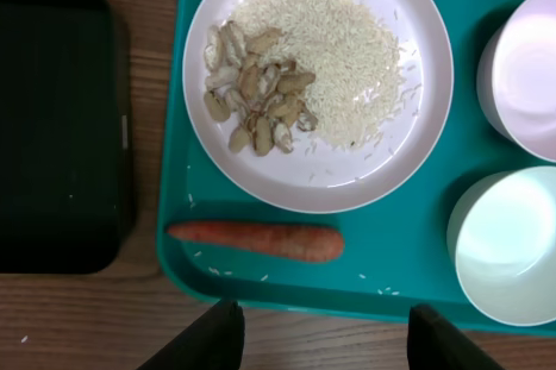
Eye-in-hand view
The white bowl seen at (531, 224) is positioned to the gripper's right.
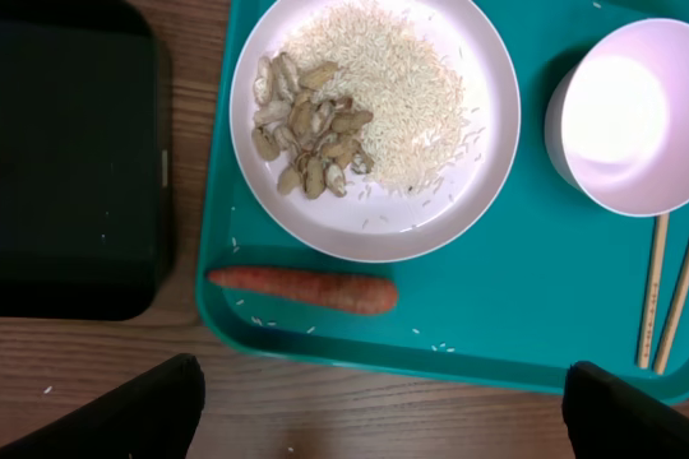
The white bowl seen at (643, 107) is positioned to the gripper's right.
